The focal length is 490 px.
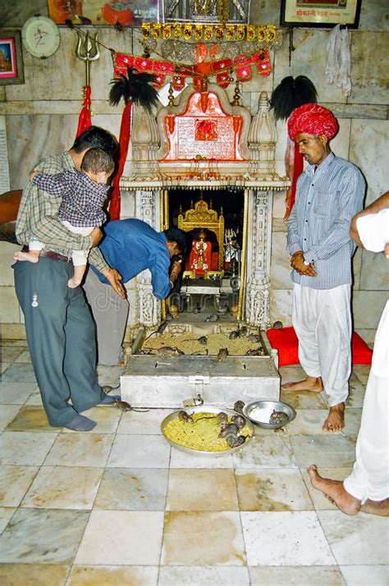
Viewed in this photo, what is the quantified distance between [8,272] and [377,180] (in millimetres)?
4567

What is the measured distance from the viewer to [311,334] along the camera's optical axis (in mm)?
4469

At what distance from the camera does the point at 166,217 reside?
5.89 meters

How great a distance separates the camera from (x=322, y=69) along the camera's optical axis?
5441 mm

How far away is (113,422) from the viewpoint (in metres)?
4.13

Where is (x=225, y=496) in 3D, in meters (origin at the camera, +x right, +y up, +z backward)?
(0.20, -1.33, -3.19)

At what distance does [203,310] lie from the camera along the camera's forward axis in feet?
20.0

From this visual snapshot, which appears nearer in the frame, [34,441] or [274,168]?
[34,441]

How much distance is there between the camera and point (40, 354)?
3812 mm

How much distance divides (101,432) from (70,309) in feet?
3.41

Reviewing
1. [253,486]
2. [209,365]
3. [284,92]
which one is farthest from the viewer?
[284,92]

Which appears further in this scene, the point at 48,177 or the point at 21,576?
the point at 48,177

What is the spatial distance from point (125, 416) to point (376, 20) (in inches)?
194

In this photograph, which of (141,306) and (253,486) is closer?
(253,486)

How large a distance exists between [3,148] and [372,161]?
14.0 feet

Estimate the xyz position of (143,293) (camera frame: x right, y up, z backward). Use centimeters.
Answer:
(-63, -1, -596)

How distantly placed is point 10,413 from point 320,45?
16.3 ft

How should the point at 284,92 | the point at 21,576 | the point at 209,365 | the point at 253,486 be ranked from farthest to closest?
the point at 284,92 → the point at 209,365 → the point at 253,486 → the point at 21,576

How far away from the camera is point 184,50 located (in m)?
5.34

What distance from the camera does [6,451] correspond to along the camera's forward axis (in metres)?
3.71

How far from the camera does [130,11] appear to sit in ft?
17.3

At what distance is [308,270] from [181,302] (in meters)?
2.36

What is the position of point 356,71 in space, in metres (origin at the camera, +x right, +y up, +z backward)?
(1.81, 2.46, -5.45)
